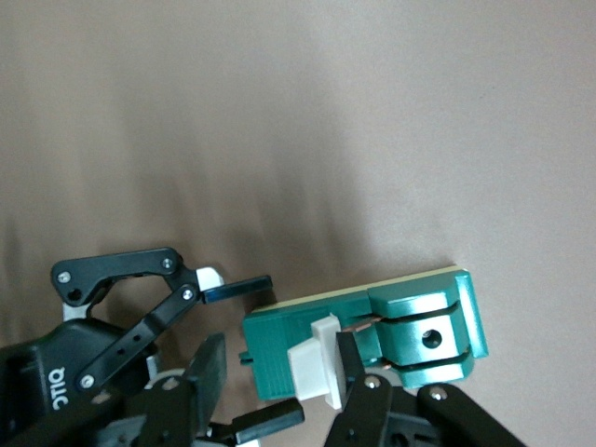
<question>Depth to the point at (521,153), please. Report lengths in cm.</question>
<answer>19.8 centimetres.</answer>
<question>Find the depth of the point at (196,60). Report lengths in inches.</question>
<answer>8.7 inches.</answer>
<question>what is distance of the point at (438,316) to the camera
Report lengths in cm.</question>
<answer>15.8 centimetres.</answer>
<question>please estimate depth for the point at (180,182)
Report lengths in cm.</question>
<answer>22.0 centimetres.</answer>
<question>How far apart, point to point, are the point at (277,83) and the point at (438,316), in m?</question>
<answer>0.155 metres.</answer>
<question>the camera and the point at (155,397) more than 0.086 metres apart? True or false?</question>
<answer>True.</answer>
